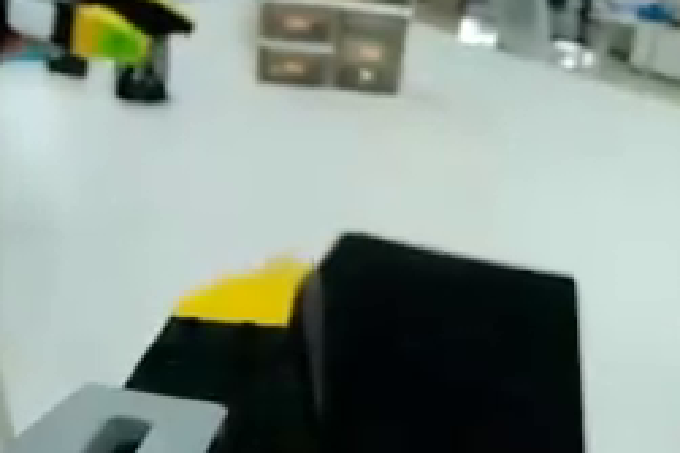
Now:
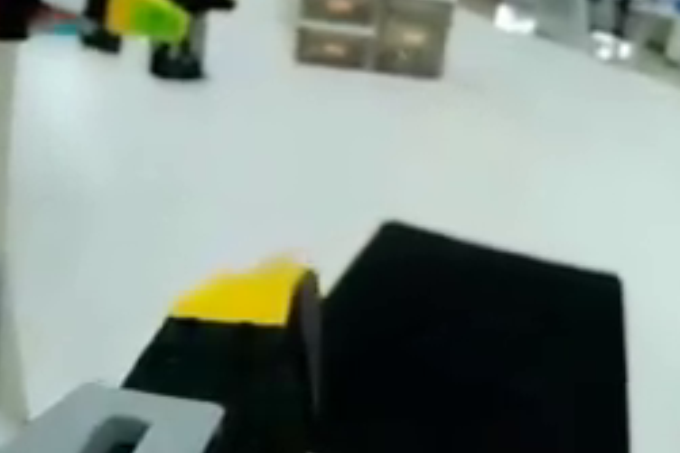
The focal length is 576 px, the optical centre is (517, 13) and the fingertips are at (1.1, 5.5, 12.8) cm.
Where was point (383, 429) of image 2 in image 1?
[363, 430]
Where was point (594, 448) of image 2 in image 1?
[554, 441]
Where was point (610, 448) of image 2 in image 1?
[568, 440]
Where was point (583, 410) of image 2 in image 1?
[542, 406]
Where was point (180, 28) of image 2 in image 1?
[141, 51]
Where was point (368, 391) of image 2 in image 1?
[356, 393]
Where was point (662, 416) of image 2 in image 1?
[627, 409]
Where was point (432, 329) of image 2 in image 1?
[393, 333]
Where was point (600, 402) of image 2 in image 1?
[558, 398]
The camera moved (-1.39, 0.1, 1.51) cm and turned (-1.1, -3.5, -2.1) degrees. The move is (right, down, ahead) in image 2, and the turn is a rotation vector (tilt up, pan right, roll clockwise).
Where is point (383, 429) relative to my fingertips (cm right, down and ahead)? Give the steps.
Same point in image 1: (363, 430)
Lens distortion: too large to triangulate
Depth ≈ 23.9 cm
Right of the camera ≈ -7.1 cm
Down from the camera ≈ 22.0 cm
Offset = (right, down, depth) - fingertips = (-7.1, 22.0, 23.9) - (1.1, 5.5, 12.8) = (-8.2, 16.5, 11.1) cm
Between the fingers? no
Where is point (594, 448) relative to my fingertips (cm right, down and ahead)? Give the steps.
Same point in image 1: (554, 441)
Lens distortion: too large to triangulate
Depth ≈ 24.8 cm
Right of the camera ≈ 4.2 cm
Down from the camera ≈ 24.0 cm
Offset = (right, down, depth) - fingertips = (4.2, 24.0, 24.8) - (1.1, 5.5, 12.8) = (3.1, 18.5, 12.0) cm
Between the fingers? no
